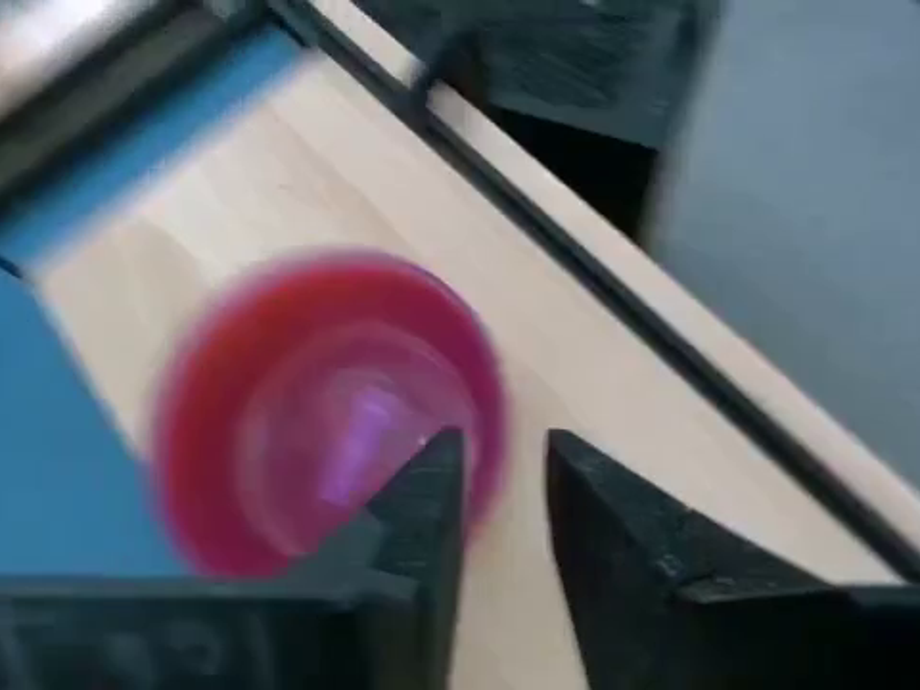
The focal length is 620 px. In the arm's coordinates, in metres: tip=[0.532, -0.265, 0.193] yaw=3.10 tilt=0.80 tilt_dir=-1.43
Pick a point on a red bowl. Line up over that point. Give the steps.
Red bowl: at (332, 365)
Where the gripper would land: (543, 546)
Gap right in the picture ≈ -0.075 m
Gap up in the picture ≈ 0.065 m
Picture right, in the arm's axes = (cos(yaw), sin(yaw)) = (cos(3.10), sin(3.10)) = (-0.999, 0.042)
Picture up, in the arm's axes = (-sin(yaw), cos(yaw)) = (-0.042, -0.999)
Move = gap right * picture right + gap up * picture up = -0.075 * (-0.999, 0.042) + 0.065 * (-0.042, -0.999) = (0.072, -0.068) m
Target = tip + move = (0.532, -0.265) + (0.072, -0.068) = (0.604, -0.333) m
Length of the move = sqrt(0.072^2 + (-0.068)^2) = 0.099 m
Lined up before the move (within 0.02 m)? 0.099 >= 0.02, so no
